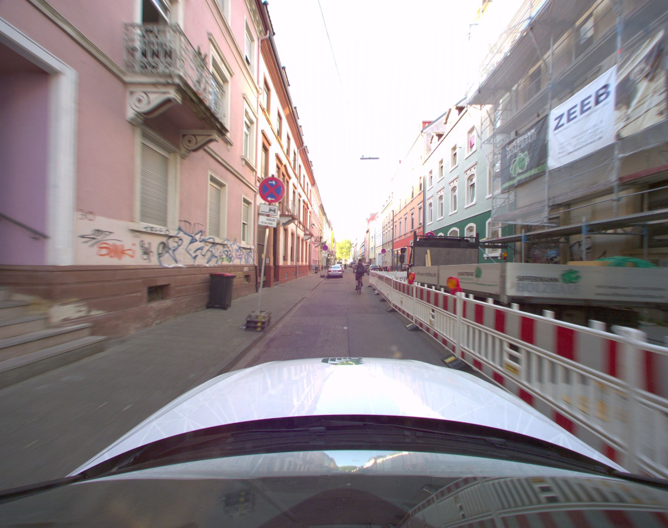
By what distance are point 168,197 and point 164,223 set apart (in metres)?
0.64

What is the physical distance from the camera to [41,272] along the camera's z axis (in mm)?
3497

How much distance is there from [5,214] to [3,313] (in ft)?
4.56

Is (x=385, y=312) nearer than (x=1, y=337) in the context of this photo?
No

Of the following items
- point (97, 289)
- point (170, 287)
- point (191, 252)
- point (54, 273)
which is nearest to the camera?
point (54, 273)

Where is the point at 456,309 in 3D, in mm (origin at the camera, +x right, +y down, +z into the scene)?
(1838, 723, 3918)

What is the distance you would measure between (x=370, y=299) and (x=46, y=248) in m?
8.94

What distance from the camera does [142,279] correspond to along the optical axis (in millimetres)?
4927

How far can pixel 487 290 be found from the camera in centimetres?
440

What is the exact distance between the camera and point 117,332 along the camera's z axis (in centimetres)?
435

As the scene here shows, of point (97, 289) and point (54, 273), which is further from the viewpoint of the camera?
point (97, 289)

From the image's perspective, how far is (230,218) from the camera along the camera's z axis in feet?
29.2

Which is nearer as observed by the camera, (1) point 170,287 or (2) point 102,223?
(2) point 102,223

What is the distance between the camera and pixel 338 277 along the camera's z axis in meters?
27.9

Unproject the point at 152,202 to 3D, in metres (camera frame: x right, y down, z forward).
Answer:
(-4.04, -1.28, 5.43)

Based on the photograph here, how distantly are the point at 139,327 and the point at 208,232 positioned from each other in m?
3.31

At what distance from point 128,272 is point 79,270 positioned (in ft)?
2.87

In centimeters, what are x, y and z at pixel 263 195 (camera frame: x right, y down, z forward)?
(-166, -145, 552)

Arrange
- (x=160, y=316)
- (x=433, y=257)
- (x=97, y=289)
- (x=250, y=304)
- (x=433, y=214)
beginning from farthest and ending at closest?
1. (x=433, y=214)
2. (x=433, y=257)
3. (x=250, y=304)
4. (x=160, y=316)
5. (x=97, y=289)

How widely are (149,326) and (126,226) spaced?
1986 mm

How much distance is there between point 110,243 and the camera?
4296mm

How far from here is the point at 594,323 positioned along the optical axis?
4.28 m

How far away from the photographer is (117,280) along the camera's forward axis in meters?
4.36
